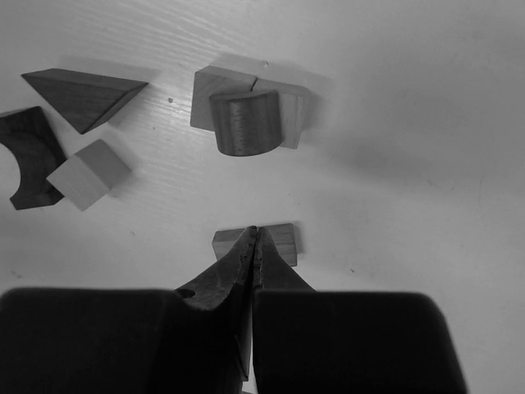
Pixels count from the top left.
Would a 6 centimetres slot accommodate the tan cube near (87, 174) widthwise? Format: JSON {"estimate": true}
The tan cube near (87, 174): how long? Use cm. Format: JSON {"estimate_cm": 4.2}
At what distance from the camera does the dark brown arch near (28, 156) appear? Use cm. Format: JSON {"estimate_cm": 21.6}
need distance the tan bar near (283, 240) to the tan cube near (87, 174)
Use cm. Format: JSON {"estimate_cm": 13.5}
